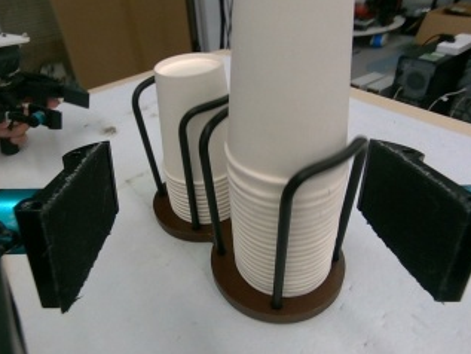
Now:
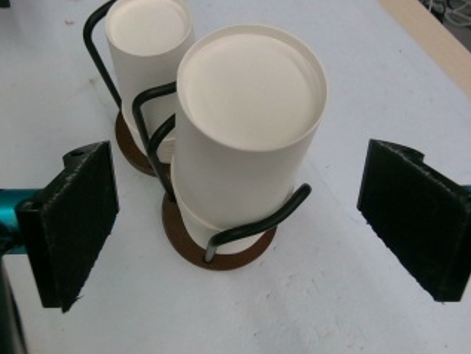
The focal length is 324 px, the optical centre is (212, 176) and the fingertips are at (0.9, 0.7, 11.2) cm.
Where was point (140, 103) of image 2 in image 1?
[186, 123]
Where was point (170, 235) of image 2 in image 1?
[225, 288]
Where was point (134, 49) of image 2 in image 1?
[179, 74]
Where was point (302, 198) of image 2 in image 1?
[358, 145]
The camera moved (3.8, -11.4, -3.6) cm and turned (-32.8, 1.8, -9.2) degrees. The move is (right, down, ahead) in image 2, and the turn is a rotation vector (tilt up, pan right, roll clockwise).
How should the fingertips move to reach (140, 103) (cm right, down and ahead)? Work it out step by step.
Same point in image 1: (186, 123)
Lens distortion: small
Without the rotation = (186, 123) rotated by (32.8, -1.8, 9.2) degrees = (196, -123)
Shift in y = -123 - 103 = -226 px
Pixels from centre = -123 - 176 = -299 px
Depth = (focal length * move down - pixels from centre * move ahead) / shift = (324 * (-11.4) - (-299) * (-3.6)) / (-226) = (-3693.6 - 1076.4) / (-226) = -4770 / (-226) = 21.1 cm
Right of the camera = (x - centre x) * depth / focal length = (140 - 212) * 21.1 / 324 = -4.7 cm
Down from the camera = (y - centre y) * depth / focal length = (103 - 176) * 21.1 / 324 = -4.8 cm
From the fingertips = (right, down, depth) - fingertips = (-4.7, -4.8, 21.1) - (0.9, 0.7, 11.2) = (-5.6, -5.5, 9.9) cm
Between the fingers? no
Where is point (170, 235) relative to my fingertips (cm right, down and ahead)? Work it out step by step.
Same point in image 1: (225, 288)
Lens distortion: small
Without the rotation = (225, 288) rotated by (32.8, -1.8, 9.2) degrees = (212, 97)
Shift in y = 97 - 235 = -138 px
Pixels from centre = 97 - 176 = -79 px
Depth = (focal length * move down - pixels from centre * move ahead) / shift = (324 * (-11.4) - (-79) * (-3.6)) / (-138) = (-3693.6 - 284.4) / (-138) = -3978 / (-138) = 28.8 cm
Right of the camera = (x - centre x) * depth / focal length = (170 - 212) * 28.8 / 324 = -3.7 cm
Down from the camera = (y - centre y) * depth / focal length = (235 - 176) * 28.8 / 324 = 5.2 cm
From the fingertips = (right, down, depth) - fingertips = (-3.7, 5.2, 28.8) - (0.9, 0.7, 11.2) = (-4.6, 4.5, 17.6) cm
Between the fingers? no
